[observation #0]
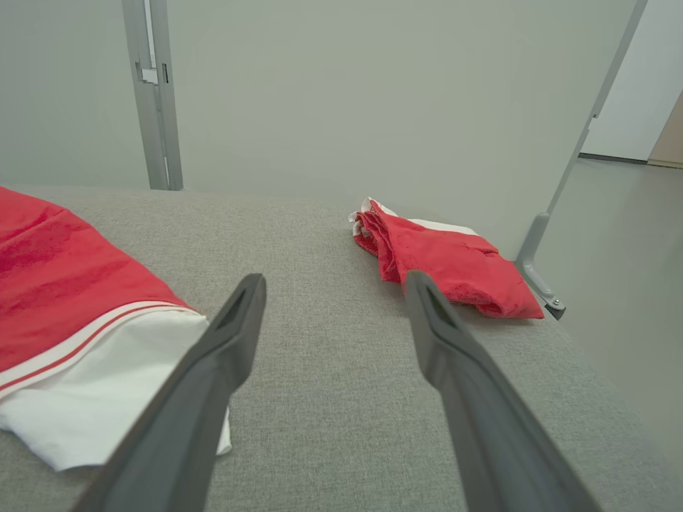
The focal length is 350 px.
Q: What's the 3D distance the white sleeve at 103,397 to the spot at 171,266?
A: About 0.138 m.
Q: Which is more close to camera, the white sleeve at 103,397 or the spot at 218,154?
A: Should be the white sleeve at 103,397.
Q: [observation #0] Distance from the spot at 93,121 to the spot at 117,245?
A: approx 0.539 m
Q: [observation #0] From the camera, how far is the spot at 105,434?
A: Depth: 0.181 m.
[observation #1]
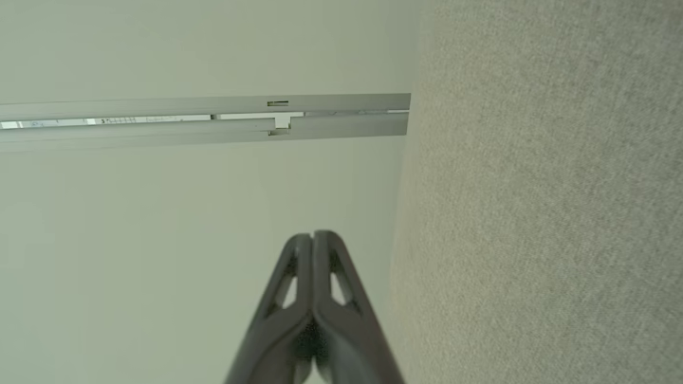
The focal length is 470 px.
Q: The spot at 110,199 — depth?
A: 0.793 m from the camera.
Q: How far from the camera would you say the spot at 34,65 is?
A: 0.694 m or so.
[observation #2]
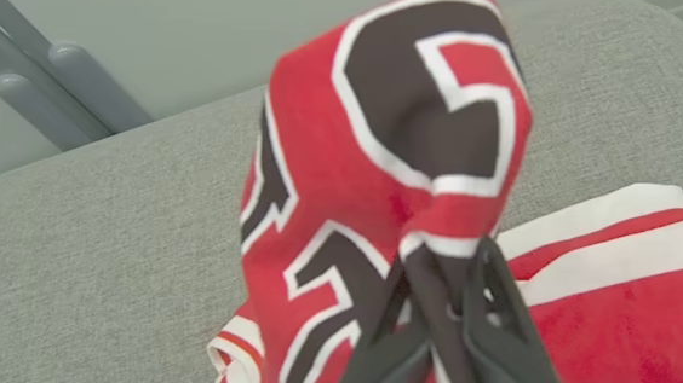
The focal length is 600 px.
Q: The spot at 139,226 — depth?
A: About 0.344 m.
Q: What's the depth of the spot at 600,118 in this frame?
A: Estimated at 0.306 m.
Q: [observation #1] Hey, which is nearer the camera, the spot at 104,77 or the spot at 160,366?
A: I'd say the spot at 104,77.
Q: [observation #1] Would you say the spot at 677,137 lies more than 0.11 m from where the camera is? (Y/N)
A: Y
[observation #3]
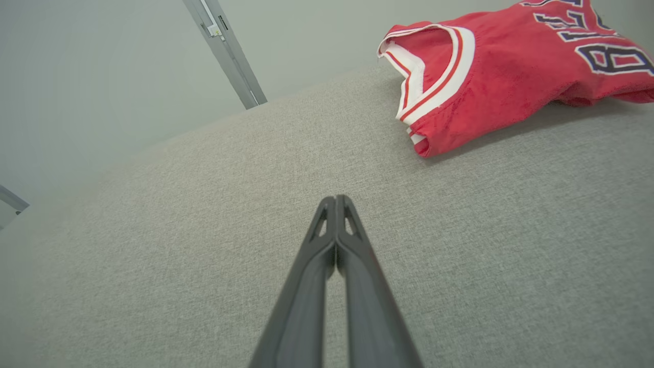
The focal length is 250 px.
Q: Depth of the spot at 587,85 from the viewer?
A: Depth: 0.184 m.
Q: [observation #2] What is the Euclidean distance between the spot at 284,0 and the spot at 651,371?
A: Approximately 0.575 m.
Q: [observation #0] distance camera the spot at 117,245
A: It's about 0.334 m away.
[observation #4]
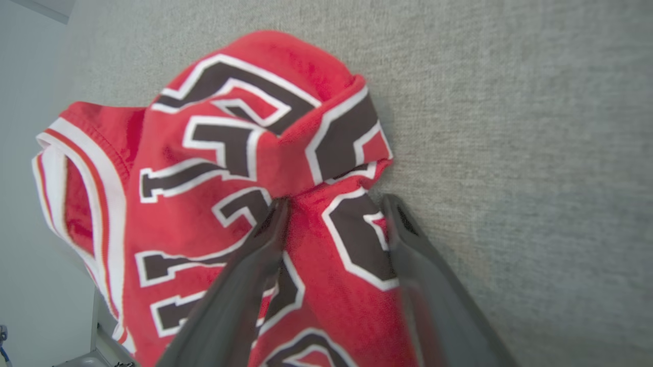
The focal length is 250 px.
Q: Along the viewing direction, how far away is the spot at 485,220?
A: 0.081 m.
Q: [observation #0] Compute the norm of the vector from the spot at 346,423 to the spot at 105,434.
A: My estimate is 0.138 m.
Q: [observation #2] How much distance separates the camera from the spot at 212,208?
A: That's 0.336 m.
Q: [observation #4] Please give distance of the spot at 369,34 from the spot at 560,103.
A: ~0.069 m
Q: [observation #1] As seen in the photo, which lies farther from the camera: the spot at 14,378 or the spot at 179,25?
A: I'd go with the spot at 14,378.
